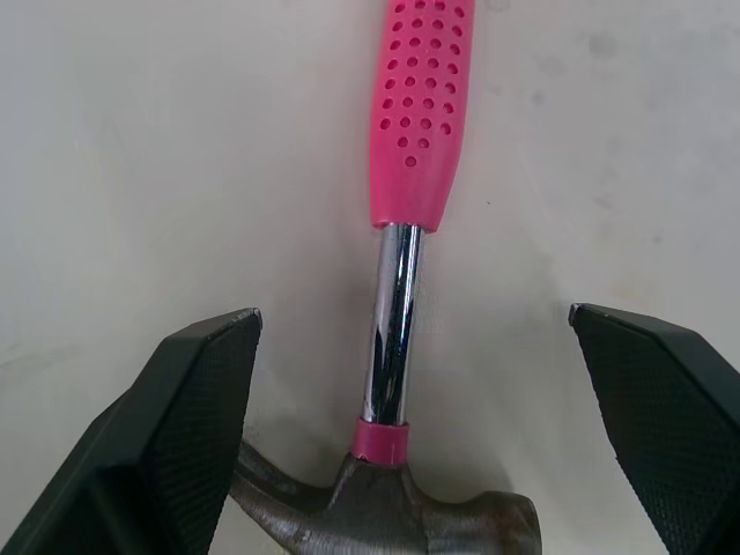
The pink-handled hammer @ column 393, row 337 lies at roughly 9.8 cm from the camera.
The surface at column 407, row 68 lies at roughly 10.4 cm from the camera.
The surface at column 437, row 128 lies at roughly 10.2 cm from the camera.
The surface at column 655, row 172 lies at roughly 11.3 cm from the camera.
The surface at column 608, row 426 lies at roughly 8.7 cm from the camera.
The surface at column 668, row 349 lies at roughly 6.9 cm from the camera.
